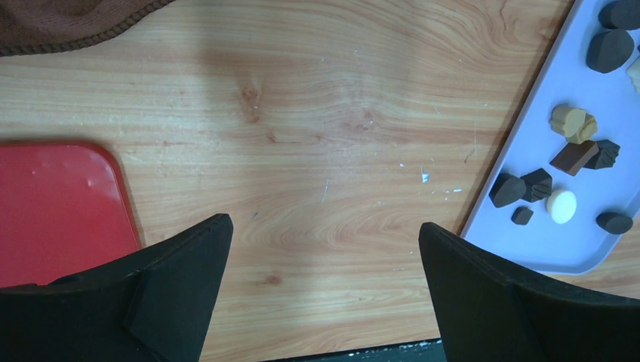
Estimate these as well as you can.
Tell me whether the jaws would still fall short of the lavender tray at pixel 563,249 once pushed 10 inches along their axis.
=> nope
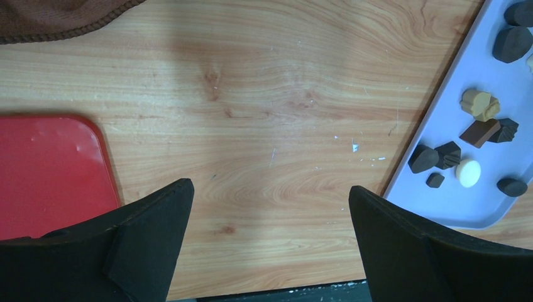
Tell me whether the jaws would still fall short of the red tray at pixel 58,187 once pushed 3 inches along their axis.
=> nope
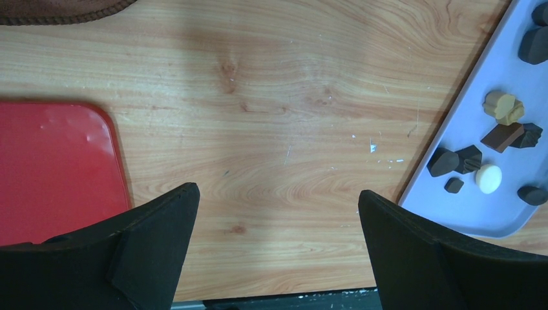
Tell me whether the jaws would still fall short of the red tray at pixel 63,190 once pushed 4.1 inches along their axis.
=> nope
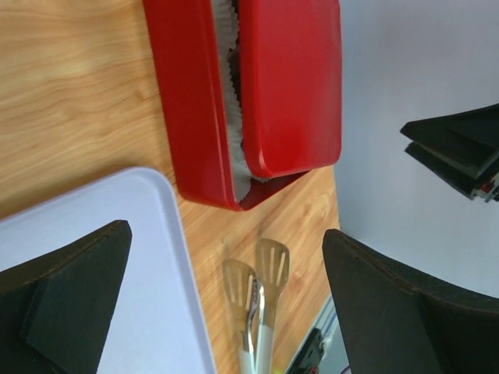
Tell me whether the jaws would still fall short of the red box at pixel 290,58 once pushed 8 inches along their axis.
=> nope
